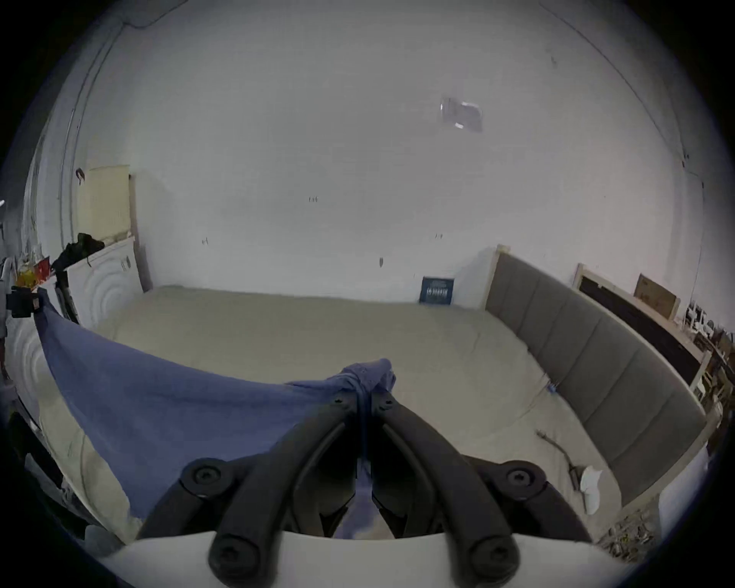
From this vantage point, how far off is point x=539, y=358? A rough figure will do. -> 593 mm.
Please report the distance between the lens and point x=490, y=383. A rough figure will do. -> 551 mm.
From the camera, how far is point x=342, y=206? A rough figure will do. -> 940 mm.
